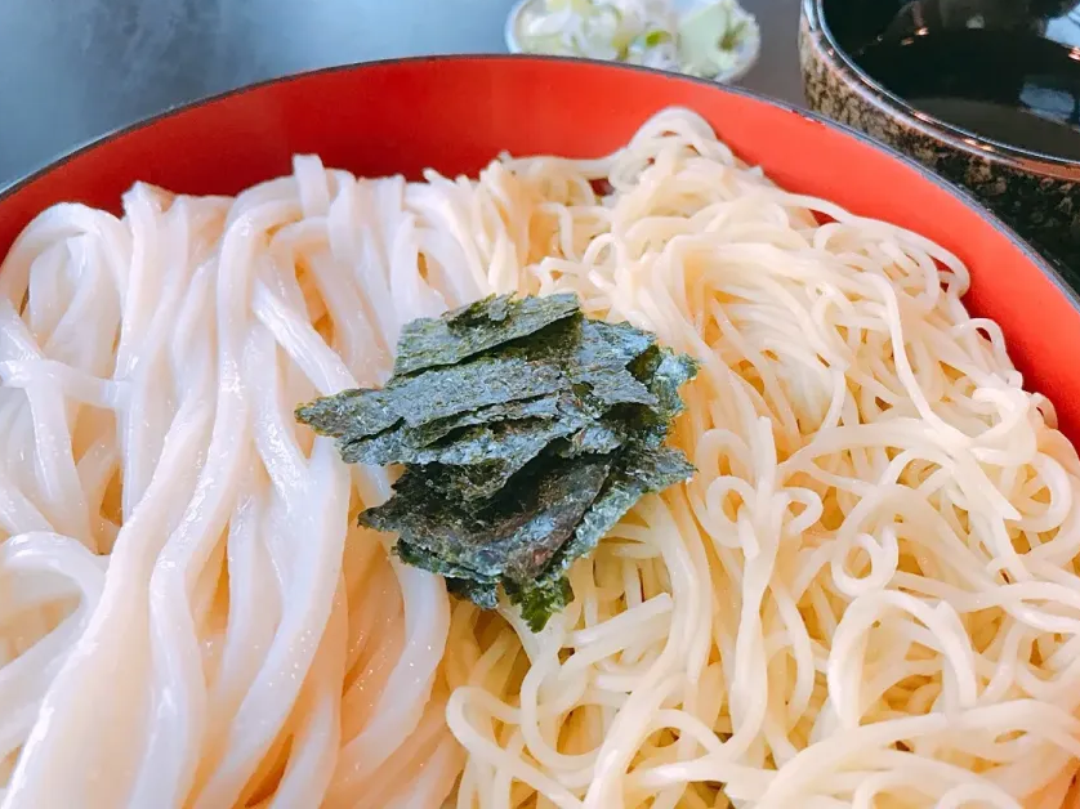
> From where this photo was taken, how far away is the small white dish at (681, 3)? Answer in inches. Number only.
18.0
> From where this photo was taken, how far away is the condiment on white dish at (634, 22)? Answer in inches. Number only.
16.5
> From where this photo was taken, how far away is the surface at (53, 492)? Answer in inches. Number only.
10.7
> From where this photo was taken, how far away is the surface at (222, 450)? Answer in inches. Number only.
10.8
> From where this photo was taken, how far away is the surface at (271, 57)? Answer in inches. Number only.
17.1
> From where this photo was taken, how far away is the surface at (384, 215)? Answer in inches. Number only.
12.9
